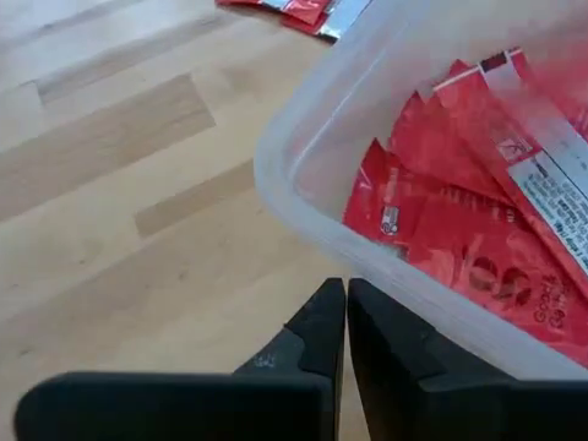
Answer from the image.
Can you tell how far point x=20, y=363 is from the camera? Roughly is fine. Tell me briefly. Answer: The depth of point x=20, y=363 is 17 cm.
Can you tell how far point x=65, y=246 is from the camera? Roughly is fine. Tell me briefly. Answer: The depth of point x=65, y=246 is 19 cm.
Can you tell how far point x=25, y=272 is from the camera? Roughly is fine. Tell me briefly. Answer: The depth of point x=25, y=272 is 18 cm.
Can you tell how far point x=163, y=70 is from the camera? Roughly is fine. Tell me briefly. Answer: The depth of point x=163, y=70 is 24 cm.
Can you tell how far point x=10, y=281 is from the camera? Roughly is fine. Tell me briefly. Answer: The depth of point x=10, y=281 is 18 cm.
Can you tell how far point x=186, y=331 is from the camera? Roughly is fine. Tell me briefly. Answer: The depth of point x=186, y=331 is 17 cm.
